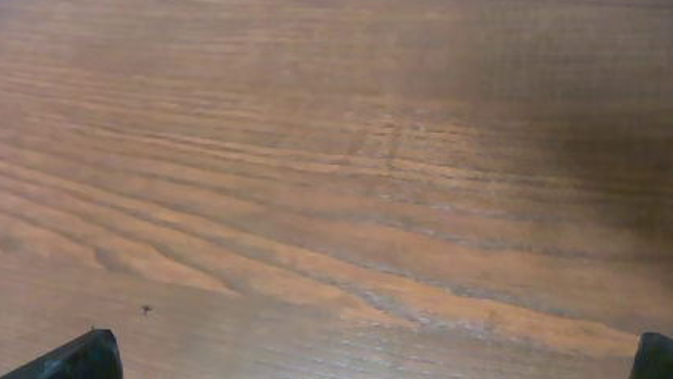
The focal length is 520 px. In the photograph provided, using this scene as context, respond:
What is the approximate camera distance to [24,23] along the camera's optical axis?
42.0 centimetres

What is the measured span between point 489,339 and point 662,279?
0.087 meters

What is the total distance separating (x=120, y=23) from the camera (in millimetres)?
388

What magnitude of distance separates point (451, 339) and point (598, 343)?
7.0cm

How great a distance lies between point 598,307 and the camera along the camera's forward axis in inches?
9.49

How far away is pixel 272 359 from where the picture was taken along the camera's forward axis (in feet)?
0.937

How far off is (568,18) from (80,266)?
332 millimetres

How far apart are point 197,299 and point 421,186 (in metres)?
0.145

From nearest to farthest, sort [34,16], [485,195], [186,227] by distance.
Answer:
[485,195] → [186,227] → [34,16]

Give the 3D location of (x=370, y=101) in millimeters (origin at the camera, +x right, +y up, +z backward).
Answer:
(21, 52, -308)

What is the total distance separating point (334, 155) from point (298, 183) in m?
0.027

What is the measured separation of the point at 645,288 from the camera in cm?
23.7

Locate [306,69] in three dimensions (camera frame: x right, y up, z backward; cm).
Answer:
(-1.8, 7.5, -32.8)

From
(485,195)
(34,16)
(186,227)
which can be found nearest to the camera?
(485,195)

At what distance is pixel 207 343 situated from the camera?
30.0cm

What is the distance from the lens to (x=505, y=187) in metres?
0.270

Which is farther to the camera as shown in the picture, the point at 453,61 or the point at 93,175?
the point at 93,175

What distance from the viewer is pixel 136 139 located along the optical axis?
1.162 ft

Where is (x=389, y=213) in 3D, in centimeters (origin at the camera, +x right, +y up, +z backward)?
(3.0, -1.3, -28.6)

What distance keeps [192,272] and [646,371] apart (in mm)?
267

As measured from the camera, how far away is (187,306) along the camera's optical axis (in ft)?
1.016

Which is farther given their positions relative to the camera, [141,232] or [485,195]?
[141,232]
